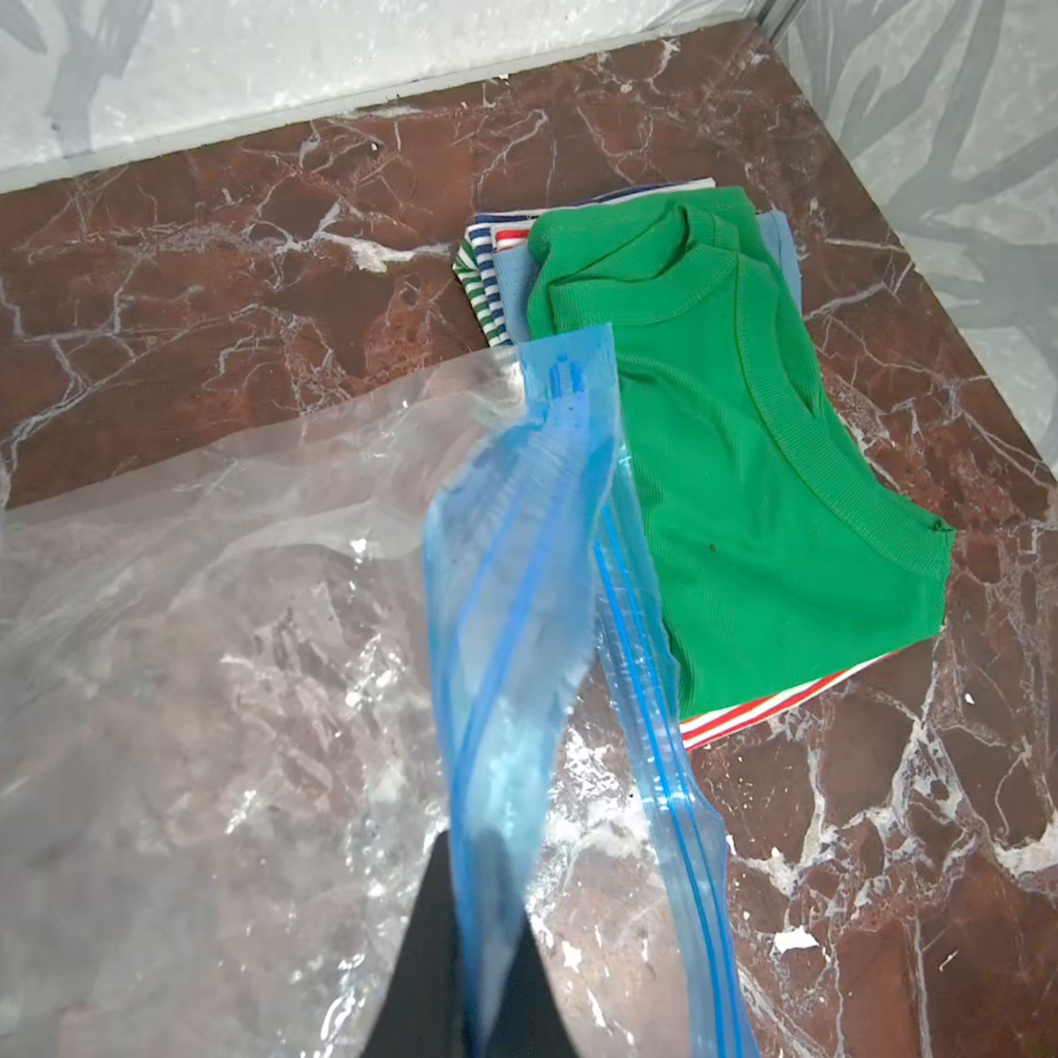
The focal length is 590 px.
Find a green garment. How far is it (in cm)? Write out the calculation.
Location: (798, 560)
Endpoints: (651, 197), (836, 672)
Size in the image = sqrt((836 - 651)^2 + (672 - 197)^2) = 510 px
Actual size: about 27.7 cm
Depth = focal length * actual size / size in the image = 590 * 27.7 / 510 = 32.0 cm
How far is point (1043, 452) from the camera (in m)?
0.52
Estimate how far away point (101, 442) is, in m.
0.31
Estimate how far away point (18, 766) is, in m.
0.27
